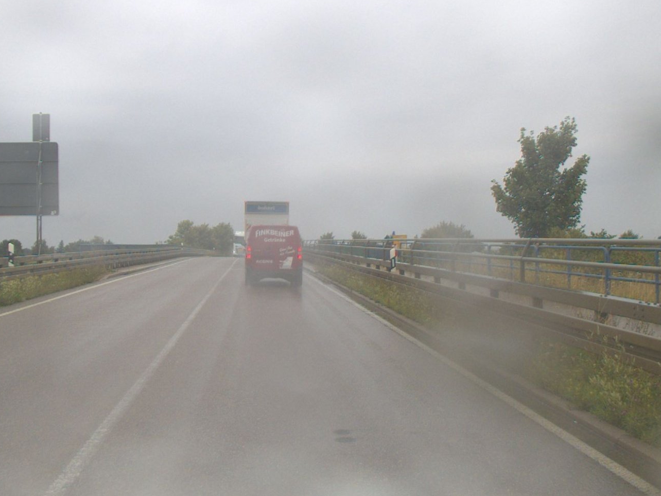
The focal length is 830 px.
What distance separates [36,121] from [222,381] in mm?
21648

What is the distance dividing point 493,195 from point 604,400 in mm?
28839

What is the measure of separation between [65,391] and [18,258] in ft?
45.8

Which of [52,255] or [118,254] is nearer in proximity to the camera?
[52,255]

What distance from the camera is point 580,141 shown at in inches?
1387

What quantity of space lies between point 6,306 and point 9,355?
8.13 metres

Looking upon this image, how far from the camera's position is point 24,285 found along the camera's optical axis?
20.0m

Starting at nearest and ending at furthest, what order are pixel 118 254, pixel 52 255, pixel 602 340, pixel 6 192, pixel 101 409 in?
pixel 101 409 < pixel 602 340 < pixel 52 255 < pixel 6 192 < pixel 118 254

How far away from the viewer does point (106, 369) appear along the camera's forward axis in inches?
371

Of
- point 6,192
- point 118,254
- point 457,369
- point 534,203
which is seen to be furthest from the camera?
point 118,254

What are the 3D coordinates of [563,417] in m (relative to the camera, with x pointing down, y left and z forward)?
(1.47, -2.11, 7.73)

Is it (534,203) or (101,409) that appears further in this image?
(534,203)

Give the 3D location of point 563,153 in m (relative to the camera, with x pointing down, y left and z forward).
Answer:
(-3.69, -9.52, 34.75)

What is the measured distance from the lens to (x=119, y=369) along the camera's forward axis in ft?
30.9

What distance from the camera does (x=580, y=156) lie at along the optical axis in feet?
117

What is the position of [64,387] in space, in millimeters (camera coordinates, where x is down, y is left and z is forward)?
(1343, 2687, 8275)

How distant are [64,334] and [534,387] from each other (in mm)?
7466

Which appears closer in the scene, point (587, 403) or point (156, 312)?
point (587, 403)

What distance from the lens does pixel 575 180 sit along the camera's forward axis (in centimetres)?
3453

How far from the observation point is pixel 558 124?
112ft

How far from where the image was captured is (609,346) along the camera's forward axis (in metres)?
7.70

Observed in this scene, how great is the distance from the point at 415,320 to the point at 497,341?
4.70 meters

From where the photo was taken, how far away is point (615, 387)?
7.71 meters
